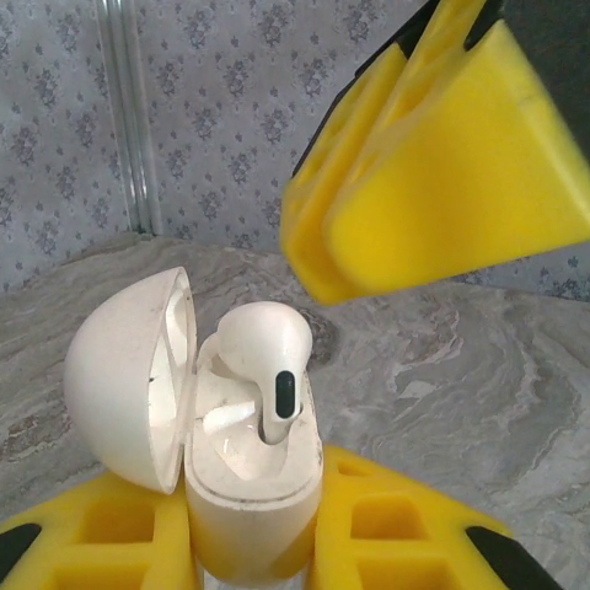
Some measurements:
**Question:** I need the width of the hinged lid. Roughly is fine.
**Answer:** ~2 centimetres

**Question:** Could you estimate how far the charging case is from the camera? Roughly is fine.
**Answer:** ~6 centimetres

